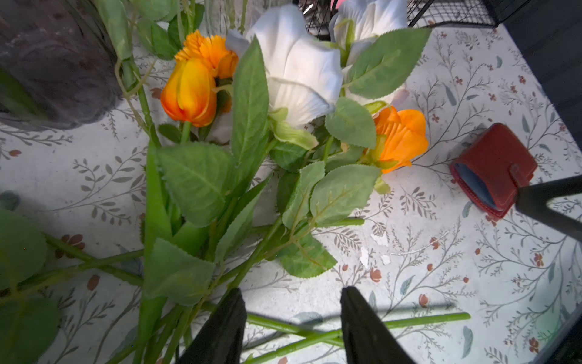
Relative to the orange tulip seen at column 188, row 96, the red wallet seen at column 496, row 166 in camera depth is farther.
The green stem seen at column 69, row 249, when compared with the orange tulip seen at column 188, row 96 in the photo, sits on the left.
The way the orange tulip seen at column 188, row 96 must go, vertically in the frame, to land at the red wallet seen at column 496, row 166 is down.
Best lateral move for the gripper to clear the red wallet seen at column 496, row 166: left.
